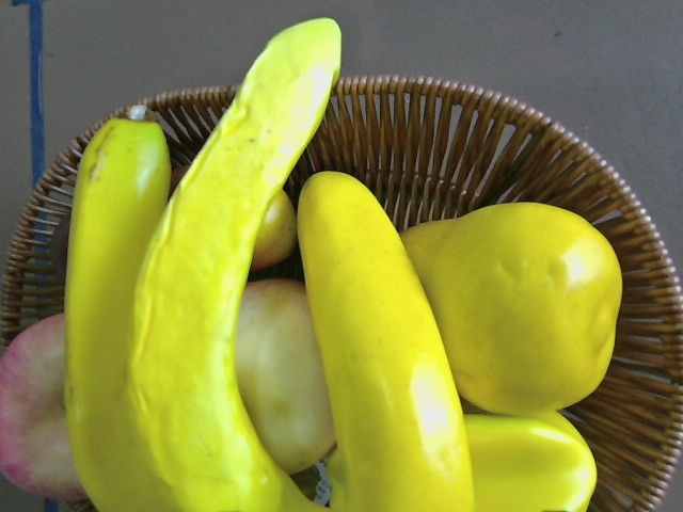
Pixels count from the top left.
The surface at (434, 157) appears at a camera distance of 0.22 m.
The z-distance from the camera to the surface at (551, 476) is 0.17 m.
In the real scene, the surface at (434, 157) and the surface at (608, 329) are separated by 0.10 m, point to point.
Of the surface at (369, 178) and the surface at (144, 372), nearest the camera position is the surface at (144, 372).
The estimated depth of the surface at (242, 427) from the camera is 0.16 m.
